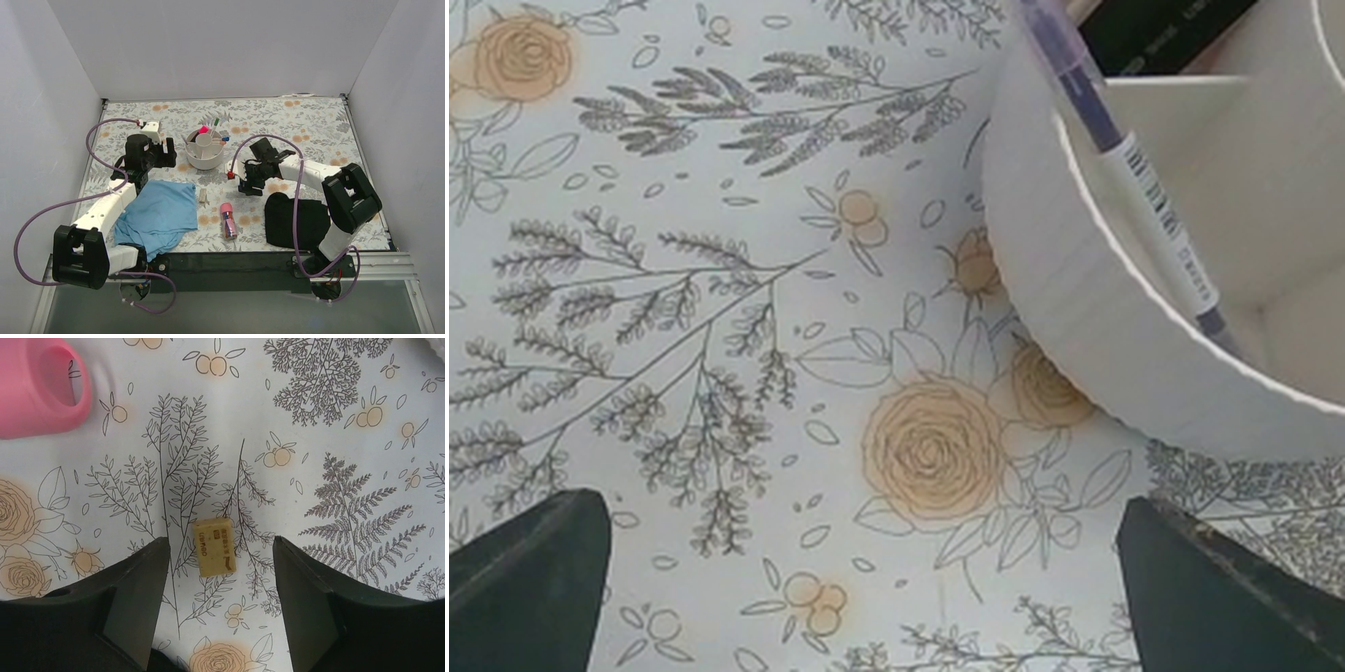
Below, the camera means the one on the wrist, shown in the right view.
Of the pen located at (1097,125) and point (1023,518), the more remote from the camera is point (1023,518).
The depth of point (1273,589) is 4.2 inches.
Between point (1203,201) and point (1124,156), the one closer to the camera is point (1124,156).
Looking at point (1197,307) and point (709,397), the camera sits closer to point (1197,307).
Point (1309,454) lies at roughly 9.6 inches from the camera.
